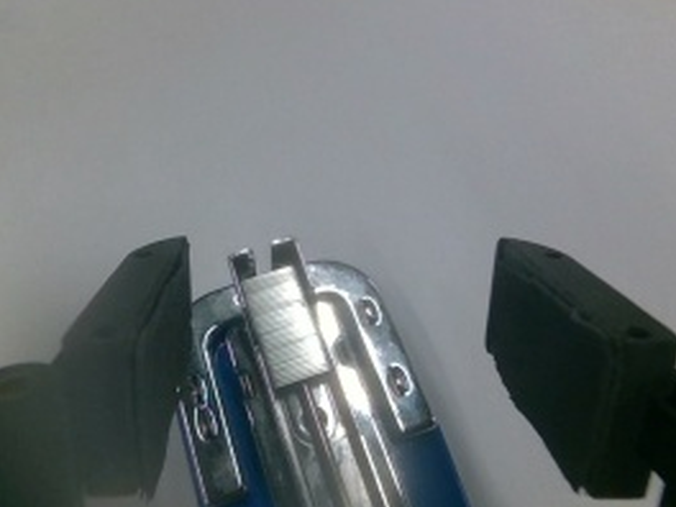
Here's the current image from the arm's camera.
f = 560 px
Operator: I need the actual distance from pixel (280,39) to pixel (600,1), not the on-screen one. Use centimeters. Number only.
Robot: 12.0
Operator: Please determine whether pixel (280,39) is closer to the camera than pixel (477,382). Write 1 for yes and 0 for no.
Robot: 0
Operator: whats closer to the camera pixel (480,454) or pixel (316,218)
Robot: pixel (480,454)
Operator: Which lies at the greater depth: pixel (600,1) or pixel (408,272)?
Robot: pixel (600,1)
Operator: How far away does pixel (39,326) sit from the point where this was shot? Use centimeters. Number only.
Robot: 14.4
